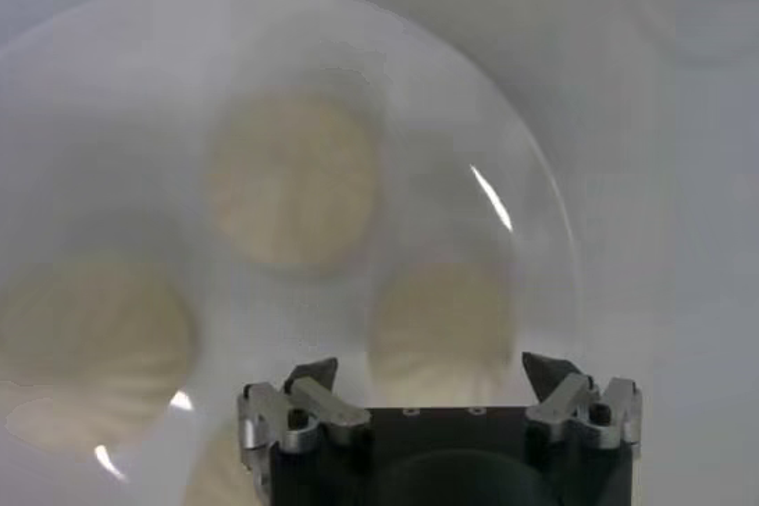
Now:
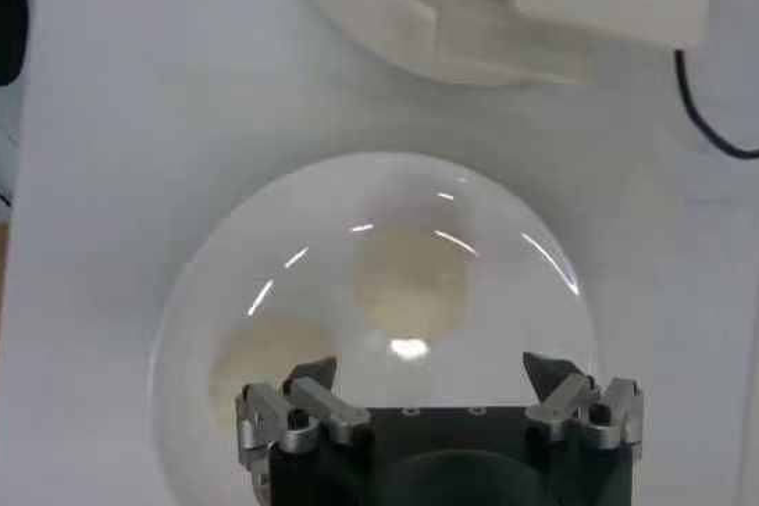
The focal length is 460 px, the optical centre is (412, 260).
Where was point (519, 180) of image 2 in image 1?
[452, 32]
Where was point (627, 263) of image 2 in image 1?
[613, 147]
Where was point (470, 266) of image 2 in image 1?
[390, 157]
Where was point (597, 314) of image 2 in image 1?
[577, 219]
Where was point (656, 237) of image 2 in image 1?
[649, 110]
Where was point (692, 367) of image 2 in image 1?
[707, 283]
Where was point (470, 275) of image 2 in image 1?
[392, 171]
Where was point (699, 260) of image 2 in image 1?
[707, 140]
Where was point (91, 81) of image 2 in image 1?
out of view
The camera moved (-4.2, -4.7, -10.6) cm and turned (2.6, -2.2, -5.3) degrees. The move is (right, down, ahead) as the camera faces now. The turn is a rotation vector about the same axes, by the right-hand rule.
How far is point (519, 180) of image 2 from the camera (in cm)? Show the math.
Match in image 1: (452, 32)
Lens distortion: small
With the camera's turn undone = (452, 32) rotated by (-2.6, 2.2, 5.3) degrees = (488, 62)
Shift in y = 62 - 180 = -118 px
Pixels from centre = 62 - 260 = -198 px
Depth = (focal length × move down - pixels from centre × move ahead) / shift = (460 × (-4.7) - (-198) × (-10.6)) / (-118) = (-2162 - 2098.8) / (-118) = -4260.8 / (-118) = 36.1 cm
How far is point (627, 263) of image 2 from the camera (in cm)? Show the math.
Match in image 1: (613, 147)
Lens distortion: small
With the camera's turn undone = (613, 147) rotated by (-2.6, 2.2, 5.3) degrees = (641, 187)
Shift in y = 187 - 263 = -76 px
Pixels from centre = 187 - 260 = -73 px
Depth = (focal length × move down - pixels from centre × move ahead) / shift = (460 × (-4.7) - (-73) × (-10.6)) / (-76) = (-2162 - 773.8) / (-76) = -2935.8 / (-76) = 38.6 cm
